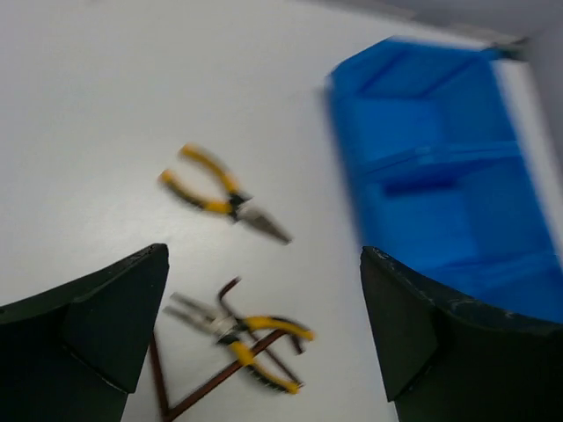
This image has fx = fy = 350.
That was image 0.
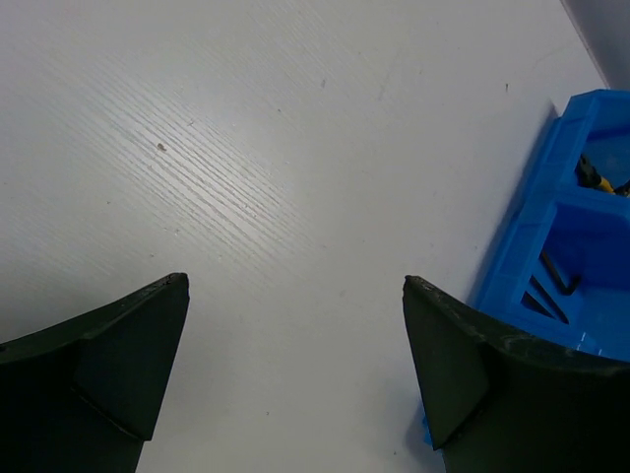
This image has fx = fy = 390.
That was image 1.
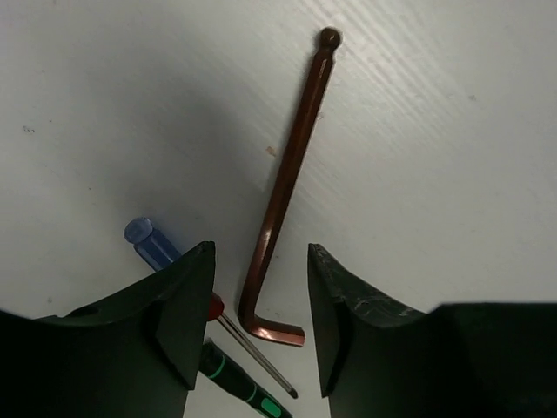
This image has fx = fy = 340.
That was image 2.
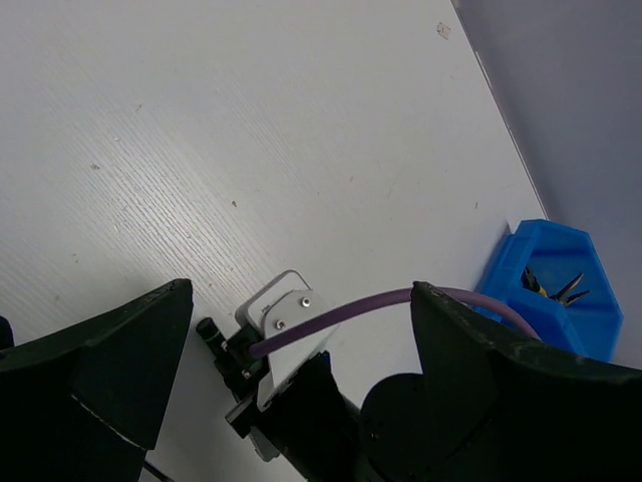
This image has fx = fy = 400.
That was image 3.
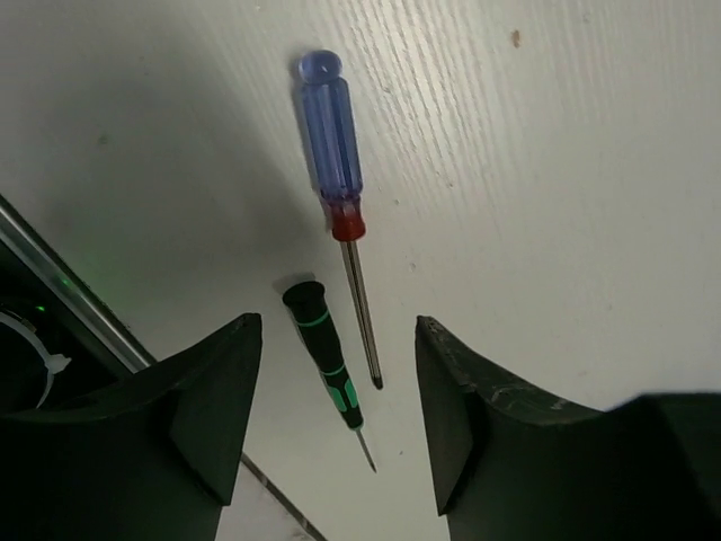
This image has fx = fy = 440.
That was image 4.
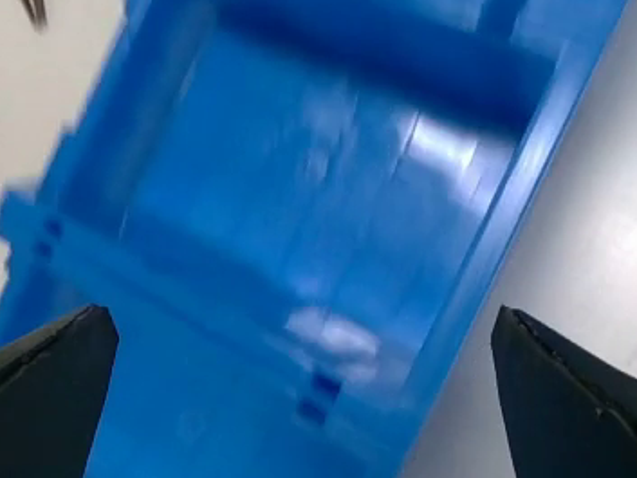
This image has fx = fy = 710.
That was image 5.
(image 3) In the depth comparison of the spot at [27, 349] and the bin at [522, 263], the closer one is the spot at [27, 349].
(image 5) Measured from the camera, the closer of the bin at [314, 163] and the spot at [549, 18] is the spot at [549, 18].
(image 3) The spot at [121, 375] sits 9.7 centimeters from the camera.
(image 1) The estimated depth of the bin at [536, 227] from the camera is 42.4 centimeters.
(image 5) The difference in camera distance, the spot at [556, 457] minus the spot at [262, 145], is -27.8 centimeters.
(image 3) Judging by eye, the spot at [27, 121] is 28.6 centimeters from the camera.
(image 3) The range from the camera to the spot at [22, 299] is 28.0 centimeters.
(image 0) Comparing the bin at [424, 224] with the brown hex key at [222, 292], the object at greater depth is the bin.
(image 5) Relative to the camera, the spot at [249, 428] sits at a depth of 37.2 centimeters.
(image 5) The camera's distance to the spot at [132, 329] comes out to 40.3 centimeters.
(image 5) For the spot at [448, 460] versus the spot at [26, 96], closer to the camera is the spot at [448, 460].
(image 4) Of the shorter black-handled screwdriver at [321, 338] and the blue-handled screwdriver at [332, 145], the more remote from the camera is the shorter black-handled screwdriver.
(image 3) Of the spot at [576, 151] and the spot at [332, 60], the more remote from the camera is the spot at [576, 151].
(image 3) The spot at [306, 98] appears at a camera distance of 43.1 centimeters.
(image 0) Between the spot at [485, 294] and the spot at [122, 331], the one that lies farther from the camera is the spot at [485, 294].
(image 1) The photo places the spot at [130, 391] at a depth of 10.3 centimeters.
